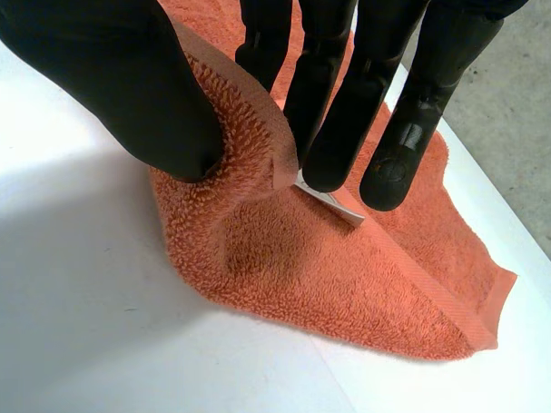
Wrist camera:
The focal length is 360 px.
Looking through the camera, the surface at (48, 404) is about 10.5 cm away.
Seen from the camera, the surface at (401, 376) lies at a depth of 20.5 cm.
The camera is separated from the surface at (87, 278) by 12.8 cm.
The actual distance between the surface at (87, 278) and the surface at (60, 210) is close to 2.8 cm.
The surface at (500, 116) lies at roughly 56.0 cm from the camera.
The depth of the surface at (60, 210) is 13.3 cm.
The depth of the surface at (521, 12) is 51.0 cm.
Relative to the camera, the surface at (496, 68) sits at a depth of 54.6 cm.
